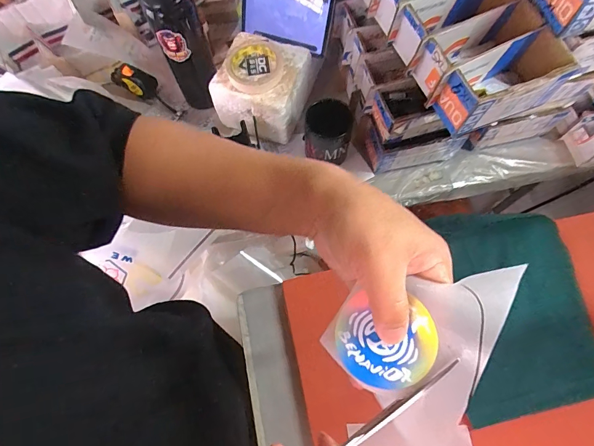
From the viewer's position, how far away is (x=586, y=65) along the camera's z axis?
0.528 m

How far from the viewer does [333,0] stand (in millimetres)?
594

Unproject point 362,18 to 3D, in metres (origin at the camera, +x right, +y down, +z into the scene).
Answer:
(0.115, -0.362, 0.639)

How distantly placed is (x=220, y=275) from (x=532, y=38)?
675 mm

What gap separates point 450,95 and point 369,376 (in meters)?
0.397

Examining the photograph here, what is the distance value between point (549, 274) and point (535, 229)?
59 millimetres

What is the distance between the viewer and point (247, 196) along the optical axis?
27.0 centimetres

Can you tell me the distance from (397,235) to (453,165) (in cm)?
51.9

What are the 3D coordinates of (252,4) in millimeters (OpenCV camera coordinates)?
(-77, -377, 622)

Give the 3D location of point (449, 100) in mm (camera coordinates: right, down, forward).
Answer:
(203, -164, 482)

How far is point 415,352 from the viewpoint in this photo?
0.221 meters

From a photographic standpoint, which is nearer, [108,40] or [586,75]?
[586,75]

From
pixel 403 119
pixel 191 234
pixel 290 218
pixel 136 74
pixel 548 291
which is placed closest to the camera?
pixel 290 218

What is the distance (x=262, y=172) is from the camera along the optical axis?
0.264 m

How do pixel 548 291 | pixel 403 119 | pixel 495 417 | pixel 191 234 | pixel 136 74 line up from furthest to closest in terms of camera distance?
pixel 136 74 → pixel 191 234 → pixel 403 119 → pixel 548 291 → pixel 495 417

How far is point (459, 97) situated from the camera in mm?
459

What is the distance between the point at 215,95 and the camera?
0.631m

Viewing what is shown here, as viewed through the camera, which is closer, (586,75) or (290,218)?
(290,218)

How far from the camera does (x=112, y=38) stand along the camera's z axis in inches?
27.80

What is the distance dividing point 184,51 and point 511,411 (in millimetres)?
676

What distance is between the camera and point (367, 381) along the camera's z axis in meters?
0.225

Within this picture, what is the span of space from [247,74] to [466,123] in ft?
1.202

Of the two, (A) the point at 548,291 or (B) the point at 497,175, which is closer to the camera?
(A) the point at 548,291
